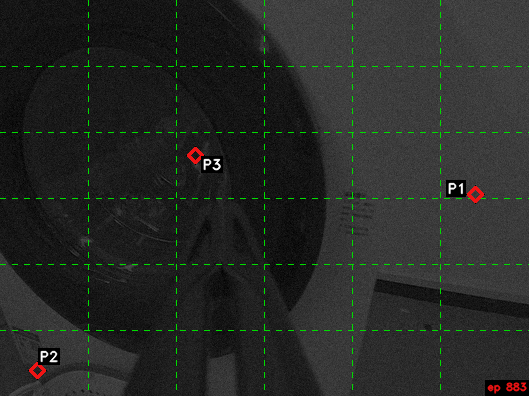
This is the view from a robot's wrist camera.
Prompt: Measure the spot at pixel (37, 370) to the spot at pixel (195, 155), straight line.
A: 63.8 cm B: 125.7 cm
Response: A

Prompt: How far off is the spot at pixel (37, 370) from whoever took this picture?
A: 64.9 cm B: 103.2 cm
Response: A

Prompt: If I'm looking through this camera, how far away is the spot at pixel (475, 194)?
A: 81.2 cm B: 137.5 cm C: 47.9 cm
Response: A

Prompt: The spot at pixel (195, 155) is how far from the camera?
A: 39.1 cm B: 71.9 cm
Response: A

